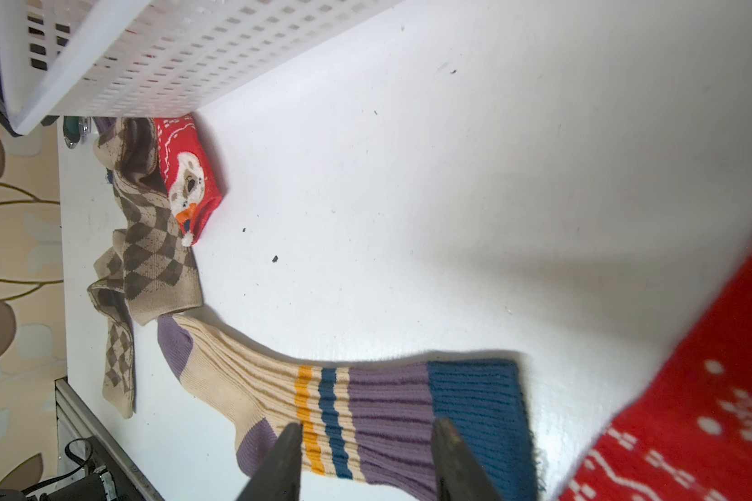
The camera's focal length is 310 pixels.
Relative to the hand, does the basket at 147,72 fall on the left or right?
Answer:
left
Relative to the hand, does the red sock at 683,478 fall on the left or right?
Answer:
right
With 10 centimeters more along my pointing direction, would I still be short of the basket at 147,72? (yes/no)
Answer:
Yes.
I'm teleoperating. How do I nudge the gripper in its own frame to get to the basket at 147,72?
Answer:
12.2 centimeters to the left; 10.4 centimeters up; 14.0 centimeters forward.
